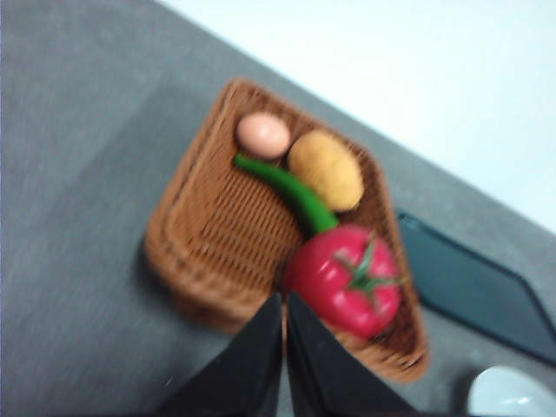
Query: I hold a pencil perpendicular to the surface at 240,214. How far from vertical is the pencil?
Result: Approx. 1 degree
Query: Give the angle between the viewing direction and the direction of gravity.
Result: Approx. 57 degrees
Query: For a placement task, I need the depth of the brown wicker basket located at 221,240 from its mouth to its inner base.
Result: Approx. 0.055 meters
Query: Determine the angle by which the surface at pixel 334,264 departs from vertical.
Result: Approx. 62 degrees
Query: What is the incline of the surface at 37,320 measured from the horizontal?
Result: Approx. 0 degrees
